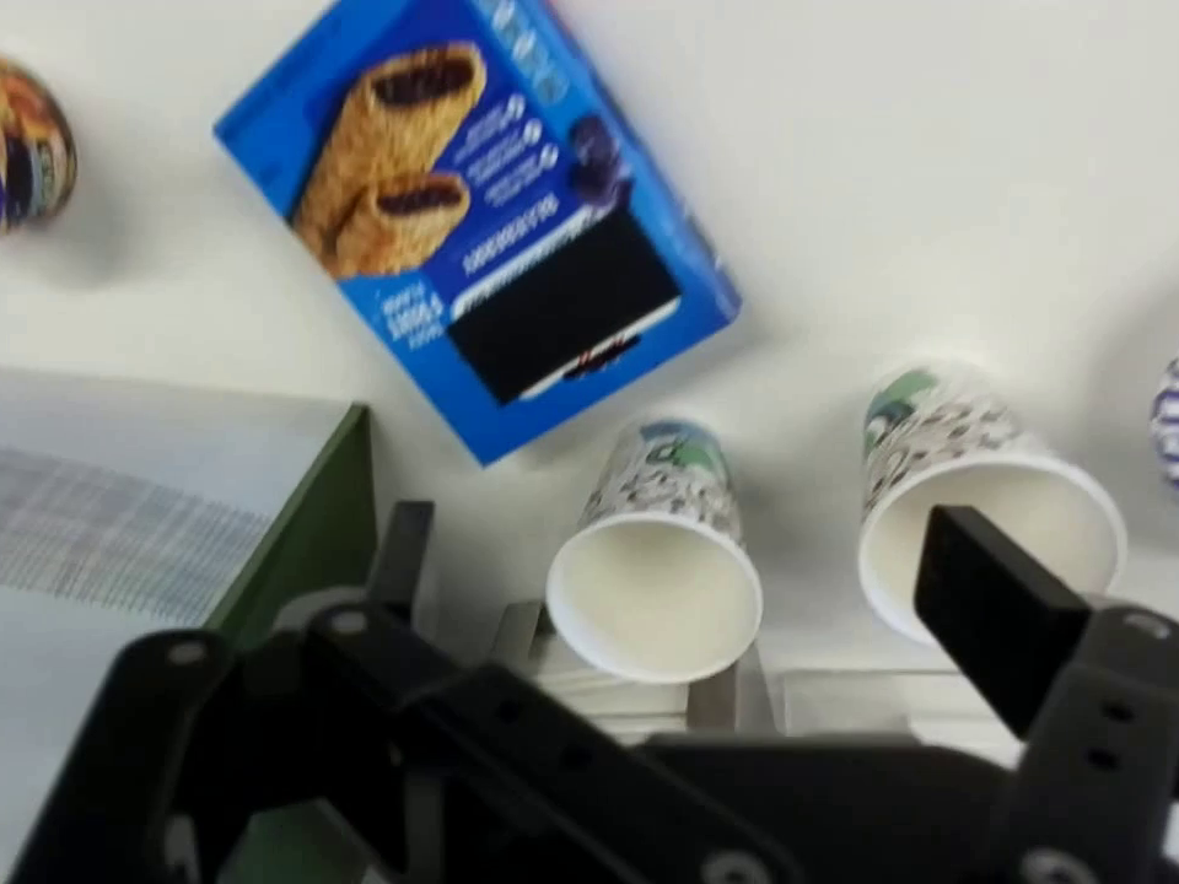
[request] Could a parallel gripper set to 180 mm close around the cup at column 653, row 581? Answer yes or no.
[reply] yes
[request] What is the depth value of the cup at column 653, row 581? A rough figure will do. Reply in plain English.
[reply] As far as I can tell, the cup at column 653, row 581 is 413 mm from the camera.
